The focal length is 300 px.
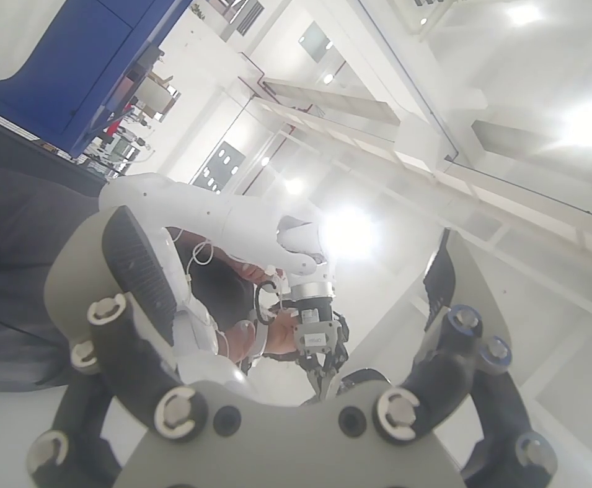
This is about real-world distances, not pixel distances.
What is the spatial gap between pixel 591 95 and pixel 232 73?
6.989m

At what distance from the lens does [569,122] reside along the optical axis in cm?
358.2

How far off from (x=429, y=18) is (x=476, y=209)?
3289 millimetres

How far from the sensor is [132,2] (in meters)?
0.541

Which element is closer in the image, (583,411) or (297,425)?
(297,425)

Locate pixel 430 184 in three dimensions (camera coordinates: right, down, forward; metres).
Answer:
(2.690, -1.190, 5.833)

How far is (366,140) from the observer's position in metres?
6.078

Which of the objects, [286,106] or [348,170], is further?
[286,106]

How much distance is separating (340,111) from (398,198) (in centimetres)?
280.2

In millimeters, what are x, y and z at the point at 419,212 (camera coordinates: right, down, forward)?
(2422, -613, 5791)

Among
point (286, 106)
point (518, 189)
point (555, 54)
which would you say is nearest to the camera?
point (555, 54)

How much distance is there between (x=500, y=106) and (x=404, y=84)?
60.15 inches

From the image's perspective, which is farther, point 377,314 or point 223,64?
point 223,64

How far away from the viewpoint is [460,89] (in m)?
4.680

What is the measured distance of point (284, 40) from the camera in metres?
6.781

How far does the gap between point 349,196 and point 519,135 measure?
3.286 meters

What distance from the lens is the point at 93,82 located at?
0.587 m

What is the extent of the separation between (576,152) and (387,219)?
3163 mm

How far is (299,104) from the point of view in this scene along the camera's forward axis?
797.7 cm

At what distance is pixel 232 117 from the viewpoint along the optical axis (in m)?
7.613

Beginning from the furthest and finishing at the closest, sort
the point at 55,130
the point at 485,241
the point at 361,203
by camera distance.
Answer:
the point at 361,203 → the point at 485,241 → the point at 55,130

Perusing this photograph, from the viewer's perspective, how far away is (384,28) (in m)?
3.941

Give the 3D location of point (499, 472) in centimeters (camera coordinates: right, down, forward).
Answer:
(4.4, 5.0, 6.5)
